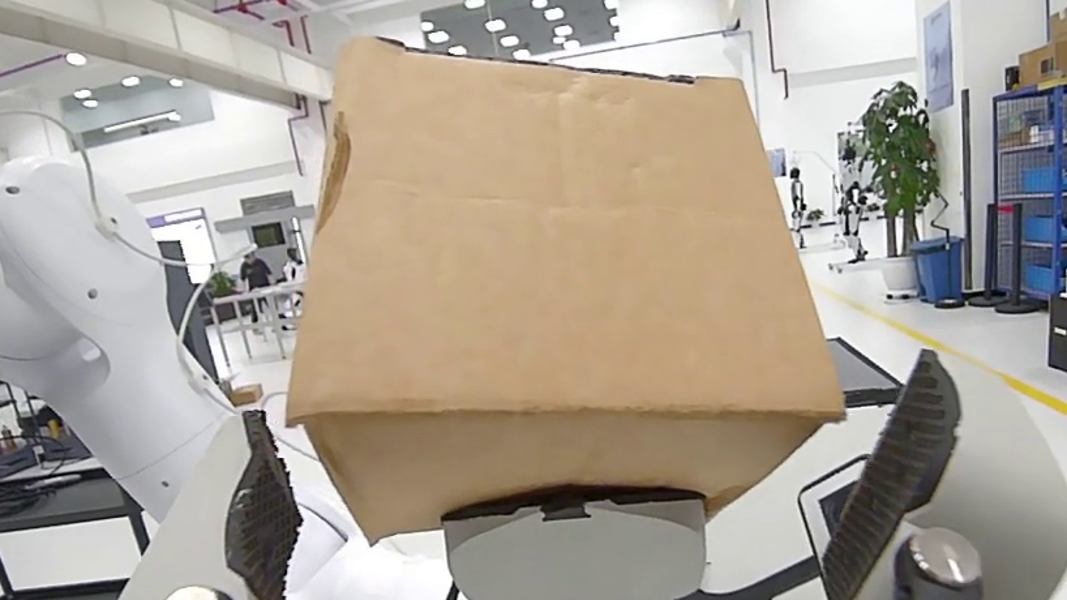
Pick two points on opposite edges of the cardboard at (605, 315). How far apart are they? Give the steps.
Real span: about 7.7 cm
Edge pixels: (307, 282), (823, 340)
Apparent span = sqrt((823 - 307)^2 + (340 - 282)^2) = 519 px
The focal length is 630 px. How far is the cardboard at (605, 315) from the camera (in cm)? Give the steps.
Distance from the camera = focal length * real span / apparent span = 630 * 7.7 / 519 = 9.3 cm
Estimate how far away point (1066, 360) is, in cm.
325.4
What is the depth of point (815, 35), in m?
6.50
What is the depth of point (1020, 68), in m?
4.03
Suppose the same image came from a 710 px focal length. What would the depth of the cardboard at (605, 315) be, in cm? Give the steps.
Distance from the camera = focal length * real span / apparent span = 710 * 7.7 / 519 = 10.5 cm
